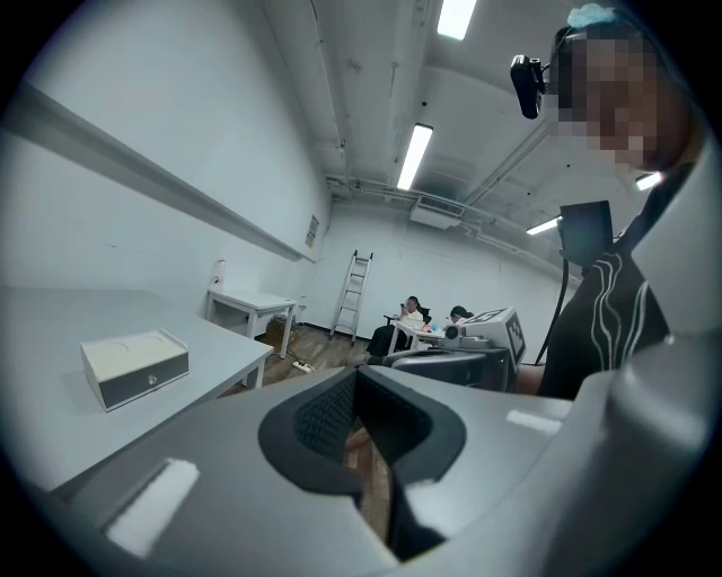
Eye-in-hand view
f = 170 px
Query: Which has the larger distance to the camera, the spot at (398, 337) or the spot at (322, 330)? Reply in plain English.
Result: The spot at (322, 330), I'd say.
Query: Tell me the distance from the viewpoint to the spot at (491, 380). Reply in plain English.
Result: It's about 14cm away.
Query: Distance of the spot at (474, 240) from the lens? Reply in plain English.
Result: It's roughly 335cm from the lens.
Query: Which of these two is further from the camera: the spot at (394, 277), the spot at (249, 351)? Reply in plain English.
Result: That would be the spot at (394, 277).
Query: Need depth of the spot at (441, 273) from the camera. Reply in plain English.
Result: Its depth is about 334cm.
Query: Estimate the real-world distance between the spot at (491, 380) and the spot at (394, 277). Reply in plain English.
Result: Roughly 329cm in a straight line.
